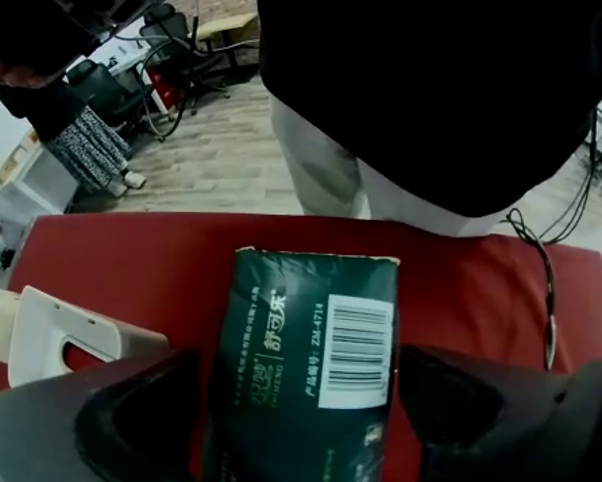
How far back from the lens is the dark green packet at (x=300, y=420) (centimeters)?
7.4 centimeters
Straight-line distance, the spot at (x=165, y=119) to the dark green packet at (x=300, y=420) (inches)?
102.4 inches
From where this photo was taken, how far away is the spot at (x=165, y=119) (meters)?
1.752 meters
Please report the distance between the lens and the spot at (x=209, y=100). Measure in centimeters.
180.6 centimeters
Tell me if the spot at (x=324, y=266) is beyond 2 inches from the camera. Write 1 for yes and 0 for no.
1
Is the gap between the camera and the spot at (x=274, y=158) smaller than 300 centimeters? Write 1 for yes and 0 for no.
1
